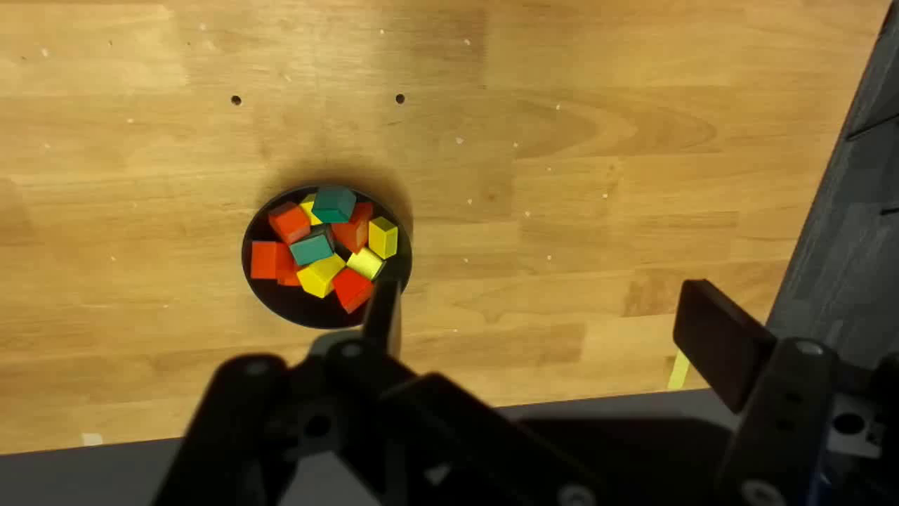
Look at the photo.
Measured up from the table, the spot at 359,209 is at twenty-three millimetres.
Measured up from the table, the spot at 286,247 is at twenty-nine millimetres.
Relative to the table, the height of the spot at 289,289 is thirty-one millimetres.
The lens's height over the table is five hundred thirty-nine millimetres.
